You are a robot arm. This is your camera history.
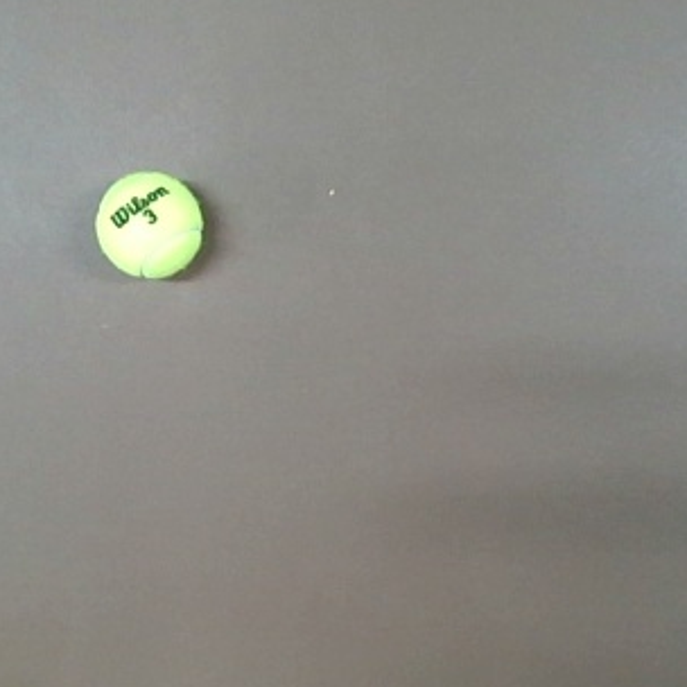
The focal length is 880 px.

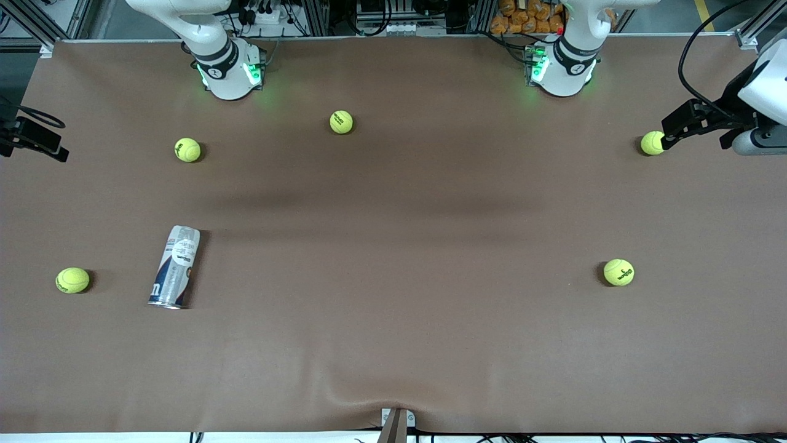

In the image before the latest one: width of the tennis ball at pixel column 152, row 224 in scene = 7 centimetres
